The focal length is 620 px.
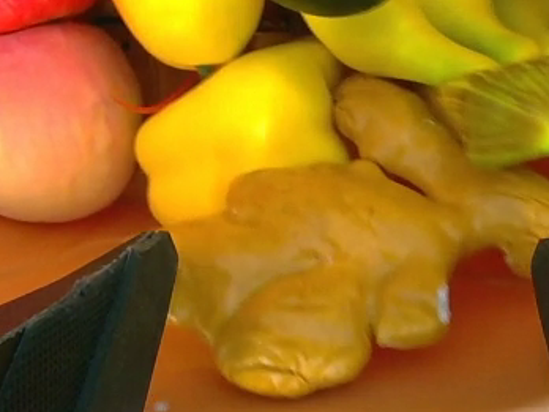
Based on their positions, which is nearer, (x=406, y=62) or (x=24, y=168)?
(x=406, y=62)

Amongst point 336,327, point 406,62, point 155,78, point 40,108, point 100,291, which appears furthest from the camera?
point 155,78

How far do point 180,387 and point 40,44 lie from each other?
0.423 ft

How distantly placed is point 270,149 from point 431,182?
51 millimetres

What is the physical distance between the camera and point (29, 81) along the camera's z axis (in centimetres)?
22.2

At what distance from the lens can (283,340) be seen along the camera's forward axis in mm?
151

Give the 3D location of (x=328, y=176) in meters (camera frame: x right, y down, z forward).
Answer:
(0.015, -0.008, 0.172)

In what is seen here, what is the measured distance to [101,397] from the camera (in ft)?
0.375

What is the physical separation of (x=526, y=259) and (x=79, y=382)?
0.355 ft

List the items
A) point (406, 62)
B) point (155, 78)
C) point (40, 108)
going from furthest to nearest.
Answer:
point (155, 78)
point (40, 108)
point (406, 62)

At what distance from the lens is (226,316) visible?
0.526 feet

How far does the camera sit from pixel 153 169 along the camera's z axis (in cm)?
21.7

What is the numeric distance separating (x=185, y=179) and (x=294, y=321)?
74 mm

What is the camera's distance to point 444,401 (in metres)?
0.149

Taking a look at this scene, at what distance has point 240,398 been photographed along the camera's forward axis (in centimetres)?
15.7

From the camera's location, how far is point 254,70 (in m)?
0.197

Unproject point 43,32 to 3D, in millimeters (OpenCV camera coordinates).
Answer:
(-79, -60, 223)

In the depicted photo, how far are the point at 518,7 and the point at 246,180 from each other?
0.323 ft

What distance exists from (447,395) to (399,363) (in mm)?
16

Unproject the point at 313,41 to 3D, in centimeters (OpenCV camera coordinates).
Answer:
(1.3, -5.4, 20.3)

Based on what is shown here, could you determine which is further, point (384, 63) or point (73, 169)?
point (73, 169)

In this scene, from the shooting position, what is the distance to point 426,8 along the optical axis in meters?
0.174

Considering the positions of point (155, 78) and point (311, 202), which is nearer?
point (311, 202)
